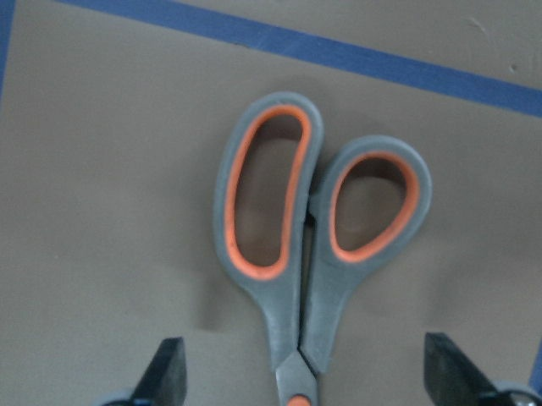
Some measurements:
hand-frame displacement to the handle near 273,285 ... 1.1 centimeters left, 2.7 centimeters up, 0.5 centimeters back.
